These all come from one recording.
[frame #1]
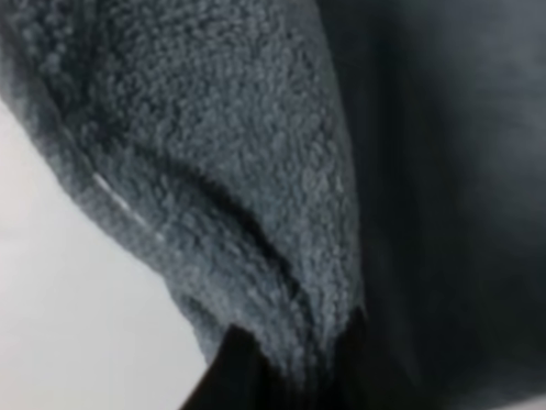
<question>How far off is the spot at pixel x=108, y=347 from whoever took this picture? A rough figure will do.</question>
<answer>26 centimetres</answer>
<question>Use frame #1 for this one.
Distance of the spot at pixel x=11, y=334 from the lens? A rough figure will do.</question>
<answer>26 centimetres</answer>
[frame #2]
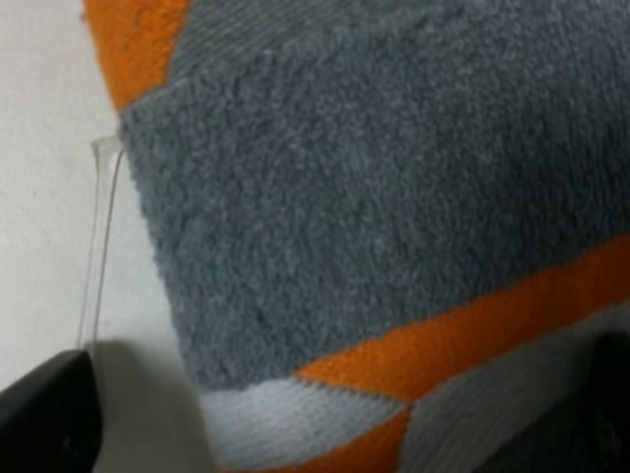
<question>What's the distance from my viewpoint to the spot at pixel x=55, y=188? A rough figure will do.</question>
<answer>12 centimetres</answer>
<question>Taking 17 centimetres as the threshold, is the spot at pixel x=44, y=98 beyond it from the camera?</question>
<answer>no</answer>
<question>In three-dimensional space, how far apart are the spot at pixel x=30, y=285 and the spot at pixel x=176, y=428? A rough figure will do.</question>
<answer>4 centimetres</answer>
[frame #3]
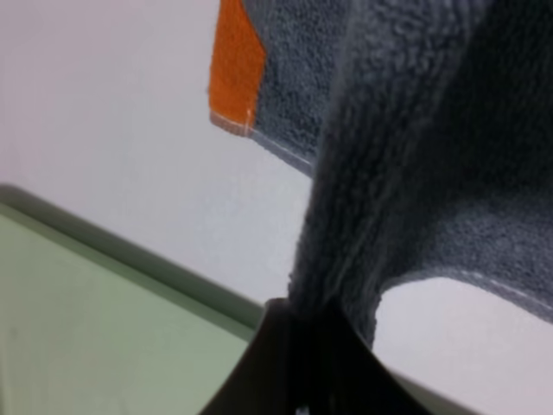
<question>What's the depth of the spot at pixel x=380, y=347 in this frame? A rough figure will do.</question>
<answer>22 centimetres</answer>
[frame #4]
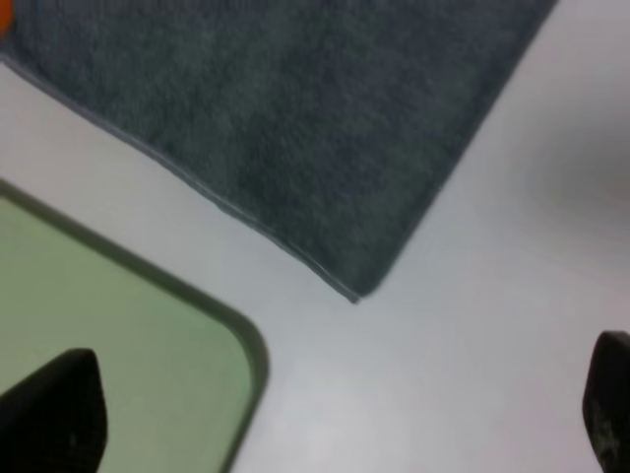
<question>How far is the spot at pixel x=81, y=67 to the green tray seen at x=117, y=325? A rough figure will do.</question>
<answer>17 centimetres</answer>
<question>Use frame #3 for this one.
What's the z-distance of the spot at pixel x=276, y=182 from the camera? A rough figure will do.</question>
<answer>22 centimetres</answer>
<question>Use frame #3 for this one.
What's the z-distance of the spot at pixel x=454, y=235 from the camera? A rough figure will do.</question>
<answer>18 centimetres</answer>
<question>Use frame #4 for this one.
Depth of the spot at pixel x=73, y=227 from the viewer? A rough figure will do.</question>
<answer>41 centimetres</answer>
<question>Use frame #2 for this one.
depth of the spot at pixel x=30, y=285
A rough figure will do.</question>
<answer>12 centimetres</answer>
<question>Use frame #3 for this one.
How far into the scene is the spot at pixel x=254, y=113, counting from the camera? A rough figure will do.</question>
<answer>20 centimetres</answer>
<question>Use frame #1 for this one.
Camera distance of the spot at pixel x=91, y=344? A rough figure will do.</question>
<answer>26 centimetres</answer>
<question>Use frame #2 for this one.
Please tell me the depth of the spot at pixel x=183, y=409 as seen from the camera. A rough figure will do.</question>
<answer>12 centimetres</answer>
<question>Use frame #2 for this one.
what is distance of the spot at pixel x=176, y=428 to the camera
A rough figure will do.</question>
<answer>12 centimetres</answer>
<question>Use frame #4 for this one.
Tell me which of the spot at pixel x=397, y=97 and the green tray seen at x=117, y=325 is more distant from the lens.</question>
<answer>the green tray seen at x=117, y=325</answer>
